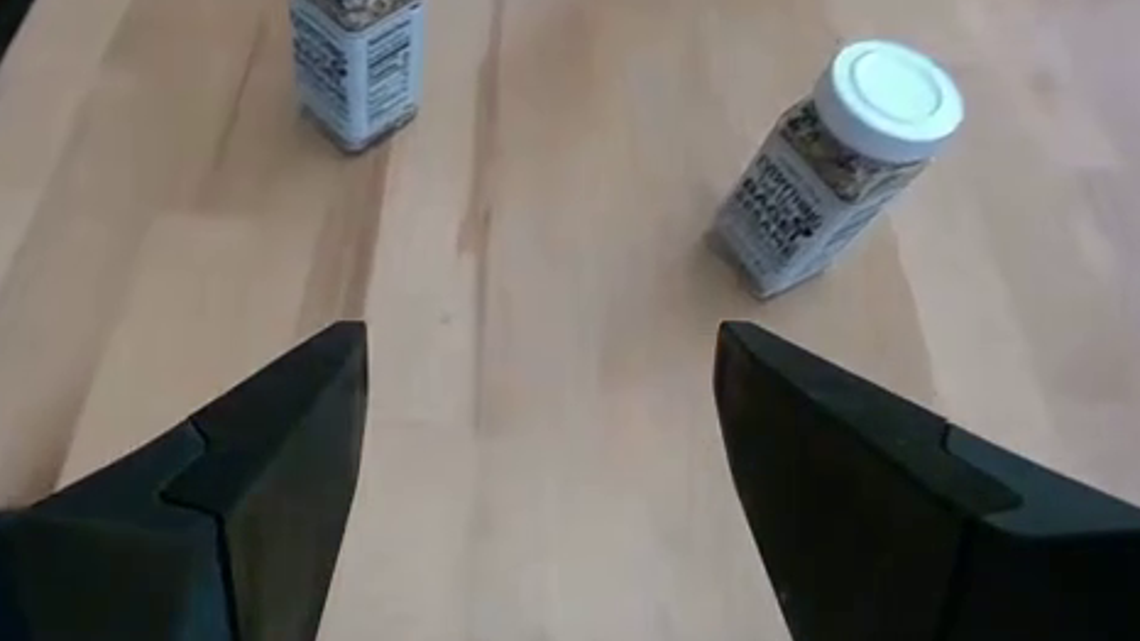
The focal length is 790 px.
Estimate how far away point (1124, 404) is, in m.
0.327
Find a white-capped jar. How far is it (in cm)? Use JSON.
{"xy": [857, 138], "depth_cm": 26.0}
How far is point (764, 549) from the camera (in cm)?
9.1
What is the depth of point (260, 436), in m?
0.070
